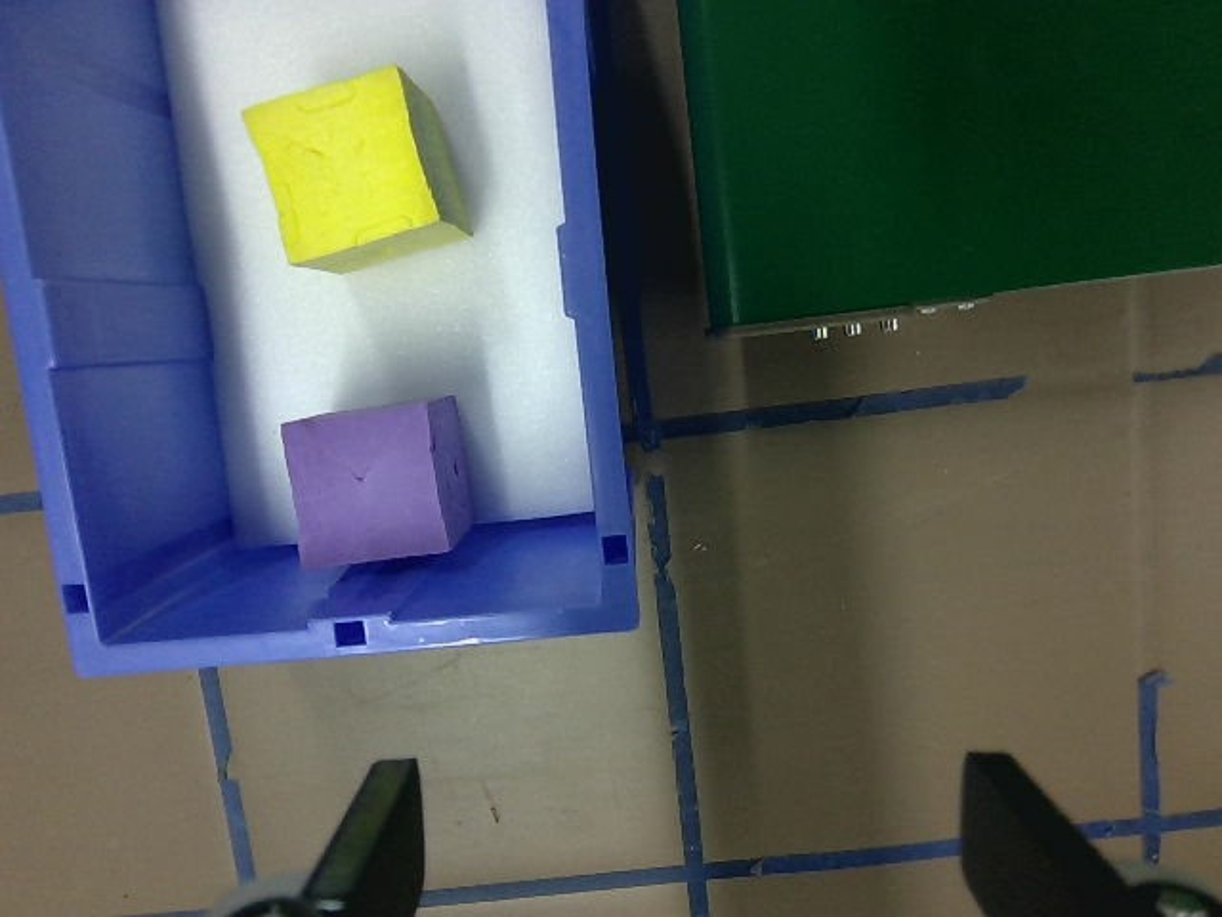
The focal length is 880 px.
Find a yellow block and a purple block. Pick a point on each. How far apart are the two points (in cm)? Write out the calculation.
Yellow block: at (354, 169), depth: about 32.8 cm
Purple block: at (379, 484), depth: about 34.7 cm
Offset across the image: about 11.8 cm
Depth offset = 34.7 - 32.8 = 1.9 cm
Straight-line distance = sqrt(offset across the image^2 + depth offset^2) = sqrt(11.8^2 + 1.9^2) = 12.0 cm
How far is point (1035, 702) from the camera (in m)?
0.450
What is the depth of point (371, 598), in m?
0.330
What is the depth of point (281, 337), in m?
0.398
